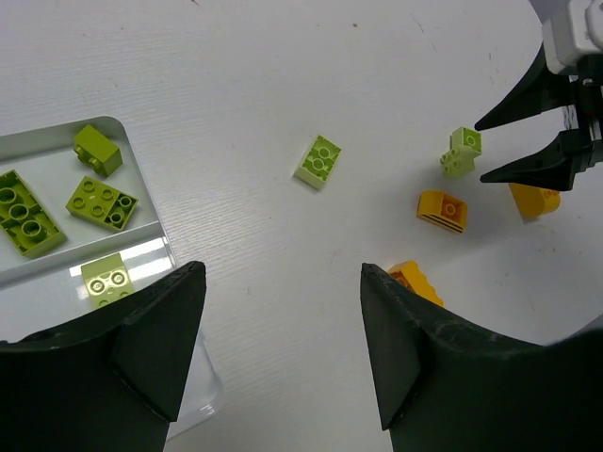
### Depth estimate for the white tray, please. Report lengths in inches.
11.7 inches

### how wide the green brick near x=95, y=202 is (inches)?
1.3 inches

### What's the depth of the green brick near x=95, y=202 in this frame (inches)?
12.1 inches

